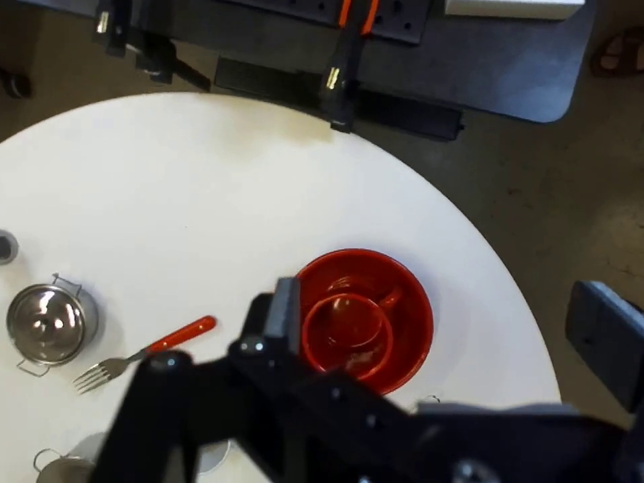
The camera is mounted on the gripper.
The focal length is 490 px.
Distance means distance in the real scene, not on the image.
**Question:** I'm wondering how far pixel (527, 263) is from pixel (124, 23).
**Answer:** Estimated: 114.4 cm.

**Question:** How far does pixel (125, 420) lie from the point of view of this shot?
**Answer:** Around 9.0 cm.

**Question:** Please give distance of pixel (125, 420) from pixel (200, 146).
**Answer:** They're about 51.9 cm apart.

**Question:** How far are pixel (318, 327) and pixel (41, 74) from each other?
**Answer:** approx 131.8 cm

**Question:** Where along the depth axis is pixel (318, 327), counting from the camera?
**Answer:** Close to 55.5 cm.

